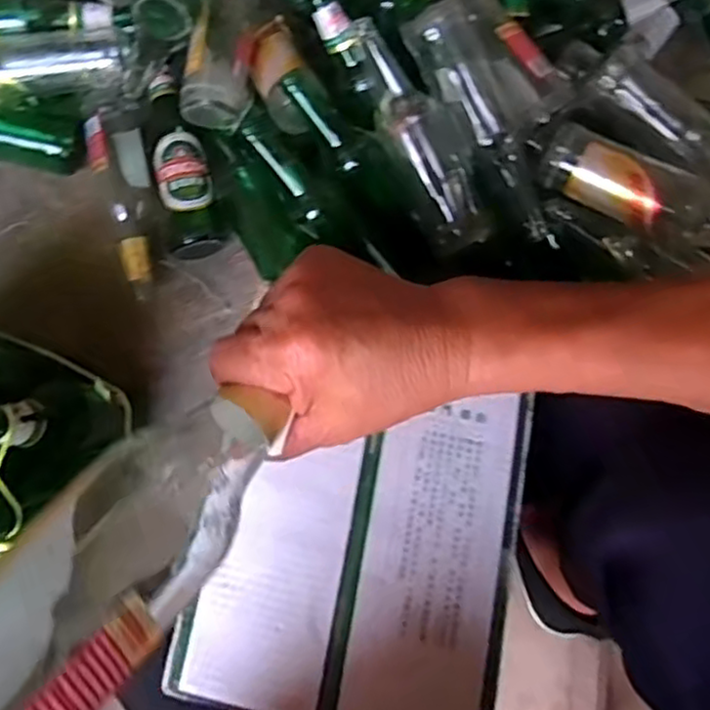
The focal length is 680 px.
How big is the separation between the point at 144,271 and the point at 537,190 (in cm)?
42.6

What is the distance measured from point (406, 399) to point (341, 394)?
31 millimetres

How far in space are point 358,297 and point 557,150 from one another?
0.448 metres

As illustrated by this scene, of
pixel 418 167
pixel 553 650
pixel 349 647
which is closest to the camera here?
pixel 349 647

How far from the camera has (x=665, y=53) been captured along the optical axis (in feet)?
2.841

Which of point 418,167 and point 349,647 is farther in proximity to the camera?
point 418,167

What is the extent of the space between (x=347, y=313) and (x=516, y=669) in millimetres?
591

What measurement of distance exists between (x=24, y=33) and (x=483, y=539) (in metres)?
0.685

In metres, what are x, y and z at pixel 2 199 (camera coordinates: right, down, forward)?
(-0.419, -0.184, 0.766)

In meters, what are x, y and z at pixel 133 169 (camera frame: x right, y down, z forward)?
(-0.256, -0.215, 0.749)

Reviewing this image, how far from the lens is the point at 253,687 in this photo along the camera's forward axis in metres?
0.501

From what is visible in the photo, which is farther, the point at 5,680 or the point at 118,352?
the point at 118,352

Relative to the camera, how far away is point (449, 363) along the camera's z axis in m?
0.327

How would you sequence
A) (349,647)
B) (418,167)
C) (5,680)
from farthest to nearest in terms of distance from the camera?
(418,167), (349,647), (5,680)

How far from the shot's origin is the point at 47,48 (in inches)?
27.56

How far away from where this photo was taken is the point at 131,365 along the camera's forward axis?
0.823 meters

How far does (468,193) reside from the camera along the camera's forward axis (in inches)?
28.54

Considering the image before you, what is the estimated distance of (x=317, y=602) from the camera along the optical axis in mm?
510

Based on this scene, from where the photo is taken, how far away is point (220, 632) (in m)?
0.504

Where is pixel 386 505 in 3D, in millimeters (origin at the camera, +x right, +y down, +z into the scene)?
(20, 102, 519)

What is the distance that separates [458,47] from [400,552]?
18.70 inches

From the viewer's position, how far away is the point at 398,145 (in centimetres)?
70.7
